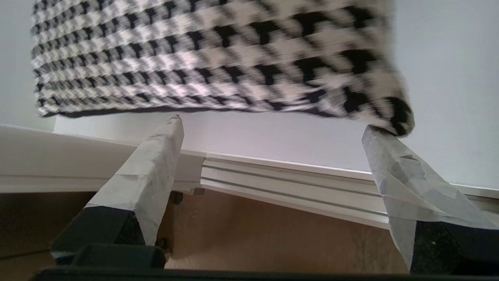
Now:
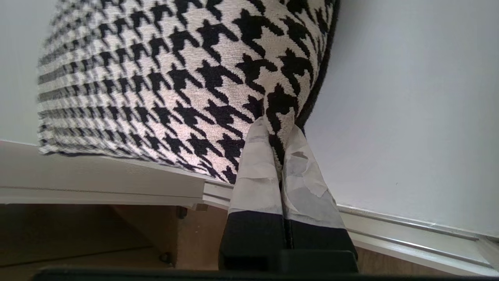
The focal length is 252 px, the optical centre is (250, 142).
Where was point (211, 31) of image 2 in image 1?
out of view
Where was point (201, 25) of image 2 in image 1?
out of view
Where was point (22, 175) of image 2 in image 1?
[10, 175]
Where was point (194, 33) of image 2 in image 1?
out of view
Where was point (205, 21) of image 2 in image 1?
out of view
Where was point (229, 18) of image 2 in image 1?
out of view
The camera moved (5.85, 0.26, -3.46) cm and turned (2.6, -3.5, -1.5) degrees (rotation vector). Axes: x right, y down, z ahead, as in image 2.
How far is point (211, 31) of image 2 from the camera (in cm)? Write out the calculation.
In image 1: out of view, so can't triangulate
Depth by eye ≈ 15.1 cm
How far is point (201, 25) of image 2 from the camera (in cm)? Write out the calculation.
In image 1: out of view, so can't triangulate
Depth by eye ≈ 15.4 cm
